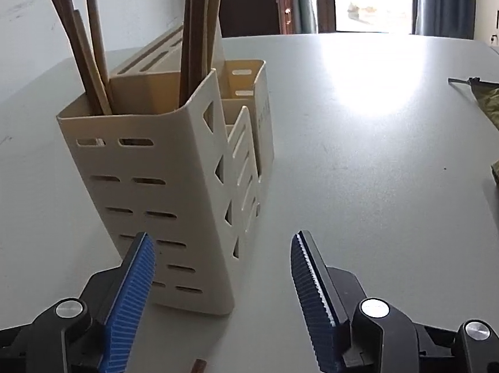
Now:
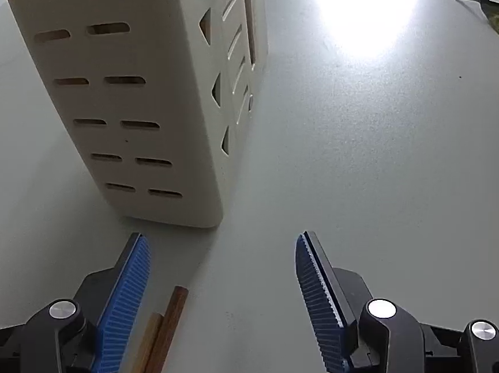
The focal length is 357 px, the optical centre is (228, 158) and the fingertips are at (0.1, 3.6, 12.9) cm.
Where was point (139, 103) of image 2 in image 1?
[171, 230]
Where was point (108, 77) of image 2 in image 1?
[148, 211]
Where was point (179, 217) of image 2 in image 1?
[199, 307]
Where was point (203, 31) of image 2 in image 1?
[218, 176]
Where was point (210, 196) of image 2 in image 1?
[224, 291]
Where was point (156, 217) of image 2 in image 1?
[181, 305]
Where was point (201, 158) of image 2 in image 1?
[217, 266]
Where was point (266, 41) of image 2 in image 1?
[272, 148]
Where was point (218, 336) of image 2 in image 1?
out of view
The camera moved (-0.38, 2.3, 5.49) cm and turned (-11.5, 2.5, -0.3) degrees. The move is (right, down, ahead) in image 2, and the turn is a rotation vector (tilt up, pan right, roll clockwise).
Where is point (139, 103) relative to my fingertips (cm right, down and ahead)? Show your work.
In image 1: (171, 230)
Lens distortion: too large to triangulate
Depth by eye ~ 14.1 cm
Right of the camera ~ -3.6 cm
Down from the camera ~ -2.3 cm
From the fingertips = (right, down, depth) - fingertips = (-3.6, -2.3, 14.1) - (0.1, 3.6, 12.9) = (-3.7, -5.9, 1.2) cm
Between the fingers? no
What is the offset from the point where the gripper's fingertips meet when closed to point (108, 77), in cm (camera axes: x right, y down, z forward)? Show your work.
In image 1: (148, 211)
Lens distortion: too large to triangulate
Depth by eye ~ 13.6 cm
Right of the camera ~ -4.9 cm
Down from the camera ~ -3.3 cm
From the fingertips = (right, down, depth) - fingertips = (-4.9, -3.3, 13.6) - (0.1, 3.6, 12.9) = (-5.0, -6.9, 0.7) cm
Between the fingers? no
